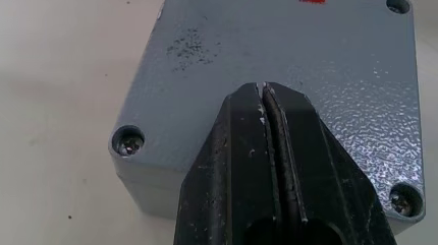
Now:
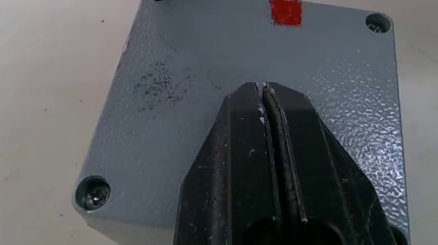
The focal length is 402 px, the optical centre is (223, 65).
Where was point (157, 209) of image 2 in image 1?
[187, 158]
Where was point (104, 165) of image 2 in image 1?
[139, 116]
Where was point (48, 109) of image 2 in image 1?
[73, 79]
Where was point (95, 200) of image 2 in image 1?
[128, 150]
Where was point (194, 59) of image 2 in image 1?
[224, 28]
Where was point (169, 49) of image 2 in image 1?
[201, 18]
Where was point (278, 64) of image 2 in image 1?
[303, 37]
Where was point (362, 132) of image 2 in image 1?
[380, 102]
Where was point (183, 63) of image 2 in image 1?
[214, 31]
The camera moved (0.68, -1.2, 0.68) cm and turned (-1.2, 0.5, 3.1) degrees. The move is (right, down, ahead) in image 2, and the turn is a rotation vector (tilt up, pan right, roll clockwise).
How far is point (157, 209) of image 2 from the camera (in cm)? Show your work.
Same point in image 1: (187, 158)
Lens distortion: small
Corrected for the turn = (187, 158) rotated by (1.2, -0.5, -3.1) degrees = (188, 151)
Shift in y = 151 - 209 = -58 px
Pixels from centre = 151 - 65 = 86 px
Depth = (focal length · move down - pixels from centre · move ahead) / shift = (402 · (-1.2) - 86 · 0.68) / (-58) = (-482.4 - 58.48) / (-58) = -540.88 / (-58) = 9.3 cm
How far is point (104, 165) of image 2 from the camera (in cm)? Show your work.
Same point in image 1: (139, 116)
Lens distortion: small
Corrected for the turn = (139, 116) rotated by (1.2, -0.5, -3.1) degrees = (138, 112)
Shift in y = 112 - 165 = -53 px
Pixels from centre = 112 - 65 = 47 px
Depth = (focal length · move down - pixels from centre · move ahead) / shift = (402 · (-1.2) - 47 · 0.68) / (-53) = (-482.4 - 31.96) / (-53) = -514.36 / (-53) = 9.7 cm
